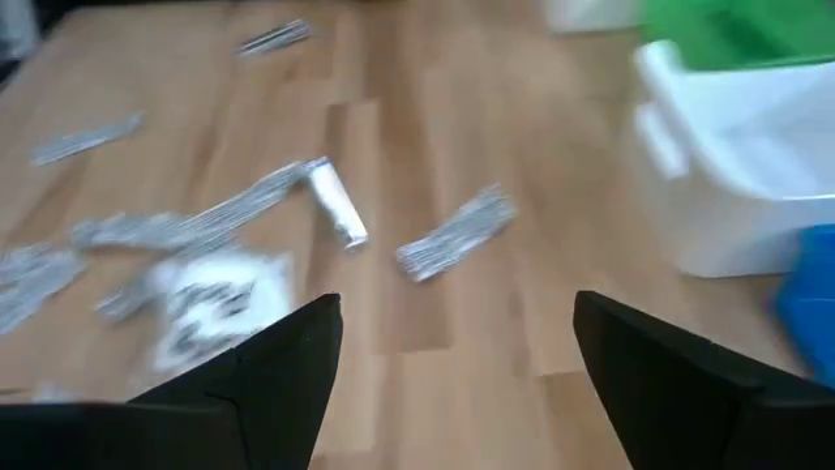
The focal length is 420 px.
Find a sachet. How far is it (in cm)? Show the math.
Position in the image: (457, 233)
Edges: (447, 220), (469, 253)
Apparent span = sqrt((469 - 447)^2 + (253 - 220)^2) = 40 px
True span: about 2.8 cm
Depth = focal length * true span / apparent span = 420 * 2.8 / 40 = 29.4 cm
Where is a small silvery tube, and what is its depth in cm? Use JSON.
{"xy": [337, 210], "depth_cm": 28.6}
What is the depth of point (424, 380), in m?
0.224
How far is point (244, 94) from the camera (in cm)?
38.4
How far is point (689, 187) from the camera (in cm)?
22.3
